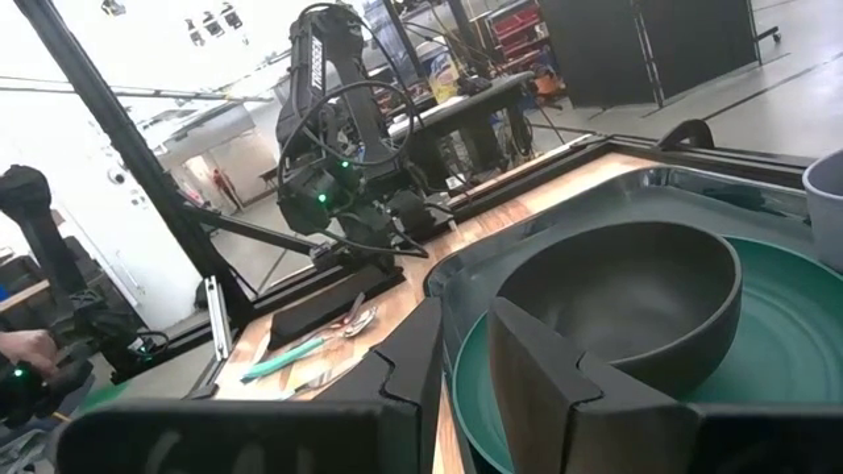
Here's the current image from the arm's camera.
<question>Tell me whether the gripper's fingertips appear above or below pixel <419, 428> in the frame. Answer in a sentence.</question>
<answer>The gripper's fingertips appear above pixel <419, 428> in the frame.</answer>
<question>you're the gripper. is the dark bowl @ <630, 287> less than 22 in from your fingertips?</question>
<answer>yes</answer>
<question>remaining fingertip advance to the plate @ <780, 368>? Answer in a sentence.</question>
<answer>Looking down the gripper's axis, the fingertips are behind the plate @ <780, 368> by 113 mm.</answer>
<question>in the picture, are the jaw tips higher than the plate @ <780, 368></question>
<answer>Yes.</answer>
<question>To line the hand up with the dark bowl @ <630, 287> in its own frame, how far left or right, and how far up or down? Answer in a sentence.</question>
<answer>It's 147 mm to the right and 93 mm down in the gripper's frame.</answer>
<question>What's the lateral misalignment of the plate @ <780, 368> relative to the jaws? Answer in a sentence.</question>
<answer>Measured left/right from the fingertips, the plate @ <780, 368> sits 200 mm to the right.</answer>
